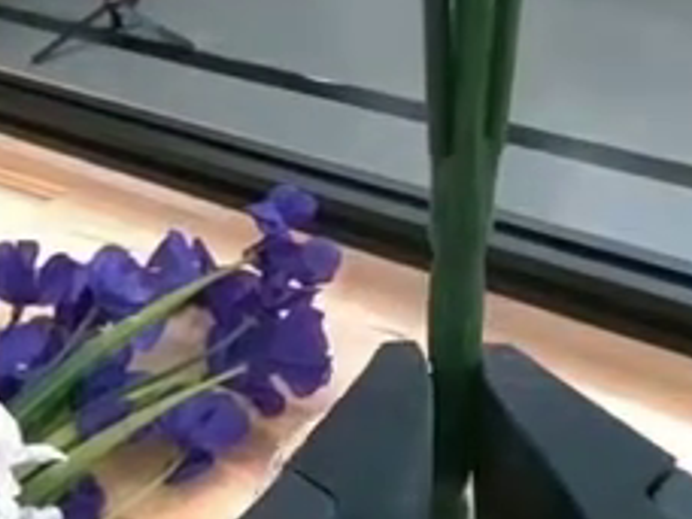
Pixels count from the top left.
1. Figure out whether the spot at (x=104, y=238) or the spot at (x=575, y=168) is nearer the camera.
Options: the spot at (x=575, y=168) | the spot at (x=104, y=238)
the spot at (x=104, y=238)
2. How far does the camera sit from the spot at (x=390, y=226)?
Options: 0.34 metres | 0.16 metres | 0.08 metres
0.34 metres
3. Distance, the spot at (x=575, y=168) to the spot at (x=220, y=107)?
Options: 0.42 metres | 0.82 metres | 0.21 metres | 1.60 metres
0.82 metres
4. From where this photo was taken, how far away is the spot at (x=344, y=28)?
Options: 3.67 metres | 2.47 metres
2.47 metres
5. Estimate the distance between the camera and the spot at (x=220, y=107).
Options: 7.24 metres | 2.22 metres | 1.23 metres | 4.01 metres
2.22 metres
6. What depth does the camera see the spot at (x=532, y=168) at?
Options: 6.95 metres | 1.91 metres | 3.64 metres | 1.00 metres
1.91 metres
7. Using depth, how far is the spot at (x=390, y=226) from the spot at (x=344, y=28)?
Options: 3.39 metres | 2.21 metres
2.21 metres
